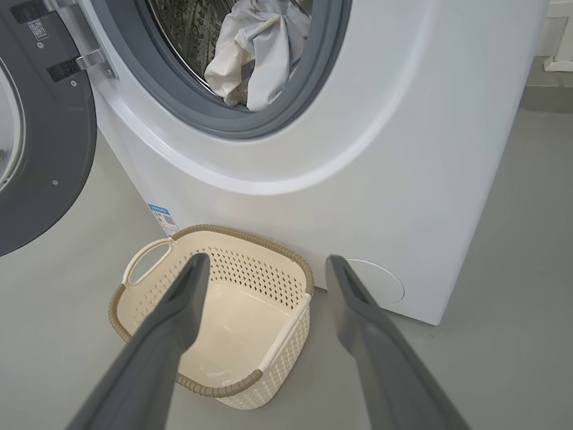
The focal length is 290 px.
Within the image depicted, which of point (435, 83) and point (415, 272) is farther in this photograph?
point (415, 272)

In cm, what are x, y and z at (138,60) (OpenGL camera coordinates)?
(-19.2, 20.2, -35.9)

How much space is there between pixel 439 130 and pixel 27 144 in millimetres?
477

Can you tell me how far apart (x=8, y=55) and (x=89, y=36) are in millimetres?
97

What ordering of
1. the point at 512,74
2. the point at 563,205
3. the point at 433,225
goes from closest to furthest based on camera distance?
the point at 512,74 < the point at 433,225 < the point at 563,205

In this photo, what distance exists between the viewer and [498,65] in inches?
7.89

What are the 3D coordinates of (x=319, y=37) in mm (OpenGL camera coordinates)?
(28, 151, -248)

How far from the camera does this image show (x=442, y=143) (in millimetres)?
249

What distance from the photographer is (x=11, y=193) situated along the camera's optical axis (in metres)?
0.361

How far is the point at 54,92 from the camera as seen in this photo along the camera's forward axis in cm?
34.2

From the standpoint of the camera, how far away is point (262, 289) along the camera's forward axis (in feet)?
1.639

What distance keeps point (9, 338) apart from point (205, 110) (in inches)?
24.34

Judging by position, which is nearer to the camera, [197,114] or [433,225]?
[433,225]

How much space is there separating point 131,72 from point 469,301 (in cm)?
57.8

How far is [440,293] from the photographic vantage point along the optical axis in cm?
36.3

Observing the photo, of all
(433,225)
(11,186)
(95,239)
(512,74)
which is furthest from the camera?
(95,239)

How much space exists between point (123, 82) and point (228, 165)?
0.641 ft

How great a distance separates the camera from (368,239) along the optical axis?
0.359 meters

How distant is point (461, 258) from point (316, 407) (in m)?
0.251

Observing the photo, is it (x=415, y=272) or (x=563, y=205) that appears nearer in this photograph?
(x=415, y=272)

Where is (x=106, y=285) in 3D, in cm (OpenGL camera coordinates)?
(-39.5, -15.5, -60.2)

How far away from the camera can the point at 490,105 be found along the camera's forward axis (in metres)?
0.217

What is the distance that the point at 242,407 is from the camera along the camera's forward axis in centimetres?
35.2
